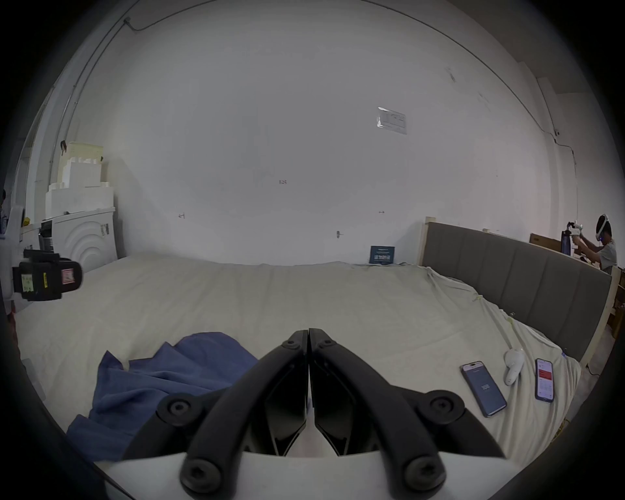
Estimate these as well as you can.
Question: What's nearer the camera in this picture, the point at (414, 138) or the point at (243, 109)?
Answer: point at (243, 109)

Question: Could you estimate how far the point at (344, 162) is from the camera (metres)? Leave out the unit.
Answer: 1.004

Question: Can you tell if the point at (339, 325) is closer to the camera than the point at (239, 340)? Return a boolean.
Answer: False

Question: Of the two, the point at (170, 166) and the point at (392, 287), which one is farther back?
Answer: point at (170, 166)

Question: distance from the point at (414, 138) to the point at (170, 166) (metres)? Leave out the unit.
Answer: 1.636

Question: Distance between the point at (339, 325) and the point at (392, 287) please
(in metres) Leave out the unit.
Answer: 0.373

